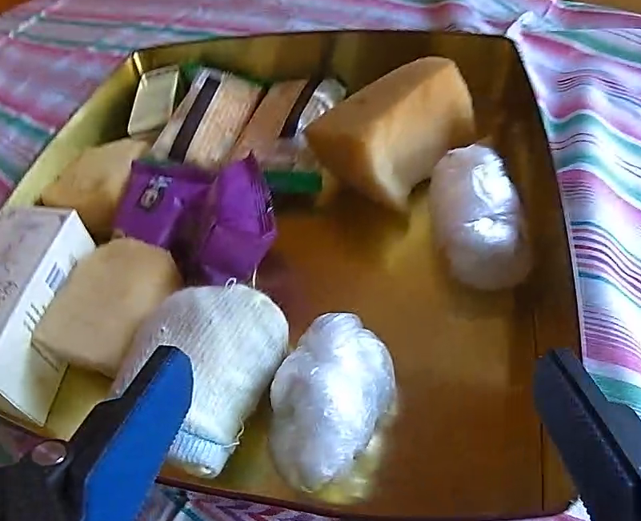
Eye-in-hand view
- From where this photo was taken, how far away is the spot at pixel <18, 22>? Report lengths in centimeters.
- 62 centimeters
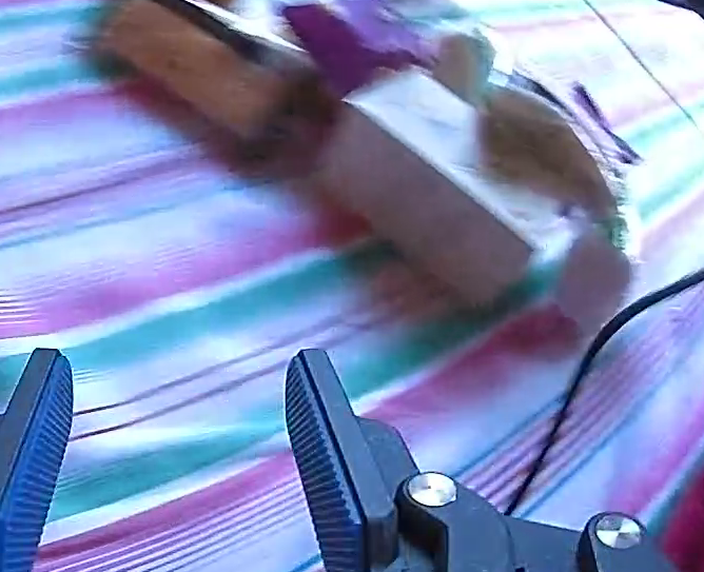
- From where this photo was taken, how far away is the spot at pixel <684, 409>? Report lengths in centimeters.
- 32 centimeters
